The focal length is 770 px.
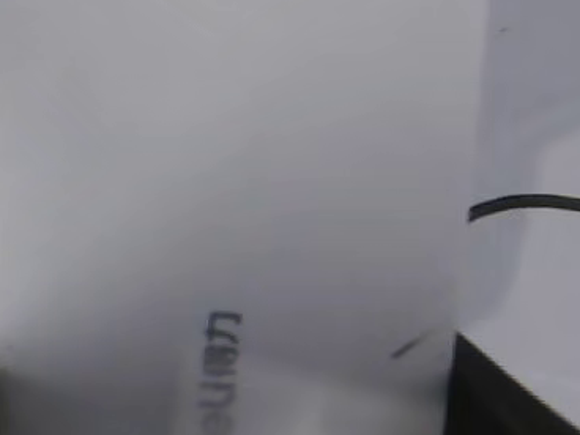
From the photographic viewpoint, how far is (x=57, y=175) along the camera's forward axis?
0.095 m

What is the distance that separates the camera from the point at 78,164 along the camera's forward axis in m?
0.095

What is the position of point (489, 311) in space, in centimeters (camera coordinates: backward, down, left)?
(-17.7, 2.1, -4.4)

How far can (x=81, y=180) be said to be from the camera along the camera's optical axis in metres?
0.095

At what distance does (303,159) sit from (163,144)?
0.058ft

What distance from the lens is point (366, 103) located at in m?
0.096

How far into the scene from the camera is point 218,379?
101mm

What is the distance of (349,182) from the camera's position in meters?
0.097

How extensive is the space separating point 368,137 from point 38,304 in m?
0.047

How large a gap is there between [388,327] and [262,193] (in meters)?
0.024

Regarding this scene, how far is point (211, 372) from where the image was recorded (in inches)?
3.97

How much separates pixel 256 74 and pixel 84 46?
0.84 inches

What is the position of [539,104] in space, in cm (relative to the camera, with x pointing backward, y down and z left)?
(-16.5, -2.3, -5.1)

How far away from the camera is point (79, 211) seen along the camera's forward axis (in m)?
0.096

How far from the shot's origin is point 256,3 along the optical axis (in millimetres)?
94

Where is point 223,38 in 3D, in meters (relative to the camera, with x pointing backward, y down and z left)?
(-0.094, -0.022, 0.008)
